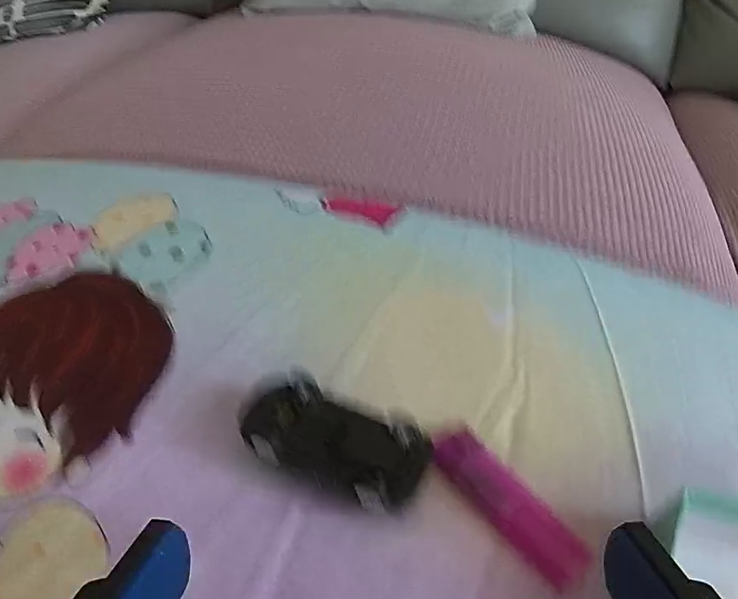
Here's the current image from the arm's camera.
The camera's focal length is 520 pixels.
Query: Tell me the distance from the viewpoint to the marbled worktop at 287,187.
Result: This photo doesn't show any marbled worktop.
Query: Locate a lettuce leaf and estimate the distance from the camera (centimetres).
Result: I don't see the lettuce leaf anywhere in the frame.
